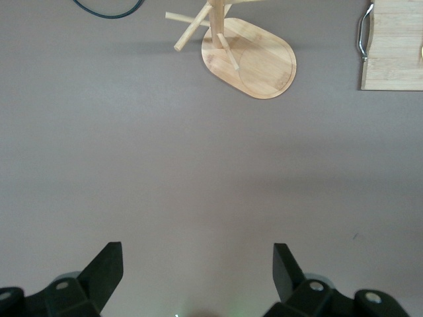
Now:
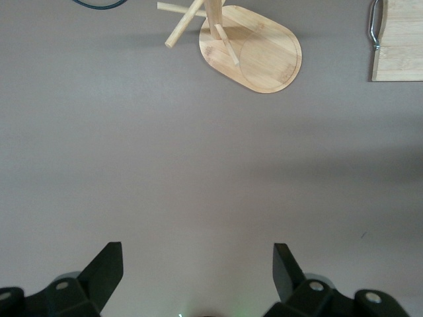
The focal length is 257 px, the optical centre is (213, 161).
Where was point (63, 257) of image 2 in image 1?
[62, 256]
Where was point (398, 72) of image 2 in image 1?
[384, 82]
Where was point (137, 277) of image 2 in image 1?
[135, 276]
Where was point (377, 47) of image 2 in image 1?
[365, 58]
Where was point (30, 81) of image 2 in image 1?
[40, 83]
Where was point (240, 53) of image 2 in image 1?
[240, 61]
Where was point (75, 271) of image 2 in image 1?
[74, 271]
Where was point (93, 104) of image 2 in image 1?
[99, 106]
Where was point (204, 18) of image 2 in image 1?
[207, 27]
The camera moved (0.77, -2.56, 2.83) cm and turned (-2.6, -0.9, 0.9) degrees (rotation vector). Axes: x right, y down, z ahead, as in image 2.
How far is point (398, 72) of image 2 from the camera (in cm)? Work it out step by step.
Same point in image 1: (384, 82)
Lens distortion: small
Corrected for the turn = (384, 82) rotated by (2.6, 0.9, -0.9) degrees = (391, 65)
Disparity in x = 391 - 398 = -7 px, too small to triangulate
Estimated depth ≈ 51.9 cm
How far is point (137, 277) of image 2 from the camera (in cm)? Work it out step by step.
Same point in image 1: (135, 276)
Lens distortion: small
Corrected for the turn = (135, 276) rotated by (2.6, 0.9, -0.9) degrees = (142, 263)
Disparity in y = 263 - 277 = -14 px
Pixels from centre = 263 - 161 = 102 px
Depth = (focal length * move down - pixels from centre * move ahead) / disparity = (257 * (-2.56) - 102 * 2.83) / (-14) = (-657.92 - 288.66) / (-14) = -946.58 / (-14) = 67.6 cm
